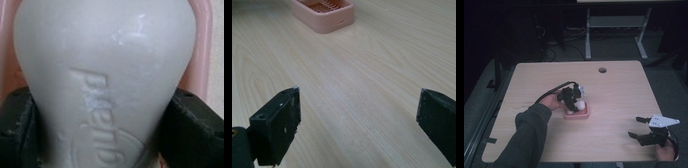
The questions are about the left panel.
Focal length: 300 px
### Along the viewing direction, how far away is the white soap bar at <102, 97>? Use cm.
8.0 cm

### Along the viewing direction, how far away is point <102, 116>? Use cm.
8.1 cm

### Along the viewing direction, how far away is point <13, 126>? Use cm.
7.2 cm

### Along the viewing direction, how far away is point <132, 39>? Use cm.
7.6 cm

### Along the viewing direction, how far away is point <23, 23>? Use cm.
8.1 cm

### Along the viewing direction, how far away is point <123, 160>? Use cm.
8.6 cm

